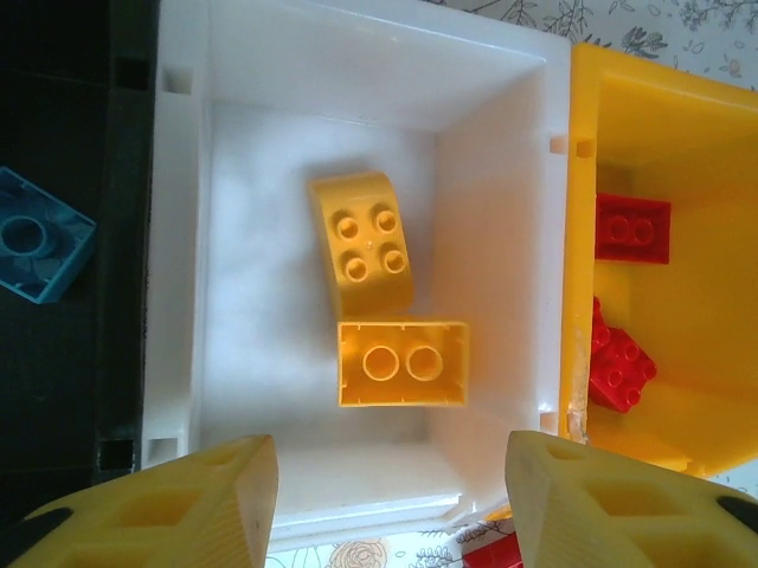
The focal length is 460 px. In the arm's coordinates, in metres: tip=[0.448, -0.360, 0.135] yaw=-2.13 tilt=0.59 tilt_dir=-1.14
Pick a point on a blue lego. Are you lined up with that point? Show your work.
Blue lego: pixel (45, 237)
Where the gripper would land: (302, 375)
Gap right in the image ~ -0.087 m
Gap up in the image ~ 0.054 m
Image right, in the arm's axes = (cos(yaw), sin(yaw)) = (cos(-2.13), sin(-2.13)) = (-0.531, -0.848)
Image up, in the arm's axes = (-sin(yaw), cos(yaw)) = (0.848, -0.531)
Move = gap right * image right + gap up * image up = -0.087 * (-0.531, -0.848) + 0.054 * (0.848, -0.531) = (0.092, 0.045) m
Goal = tip + move = (0.448, -0.360) + (0.092, 0.045) = (0.540, -0.315) m
Distance to move = sqrt(0.092**2 + 0.045**2) = 0.102 m
Lined up (within 0.02 m)? 0.102 >= 0.02, so no
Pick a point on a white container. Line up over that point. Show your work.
White container: pixel (282, 94)
Where the gripper would land: (302, 375)
Gap right in the image ~ -0.010 m
Gap up in the image ~ 0.112 m
Image right, in the arm's axes = (cos(yaw), sin(yaw)) = (cos(-2.13), sin(-2.13)) = (-0.531, -0.848)
Image up, in the arm's axes = (-sin(yaw), cos(yaw)) = (0.848, -0.531)
Move = gap right * image right + gap up * image up = -0.010 * (-0.531, -0.848) + 0.112 * (0.848, -0.531) = (0.100, -0.051) m
Goal = tip + move = (0.448, -0.360) + (0.100, -0.051) = (0.548, -0.411) m
Distance to move = sqrt(0.100**2 + (-0.051)**2) = 0.112 m
Lined up before the move (within 0.02 m)? 0.112 >= 0.02, so no
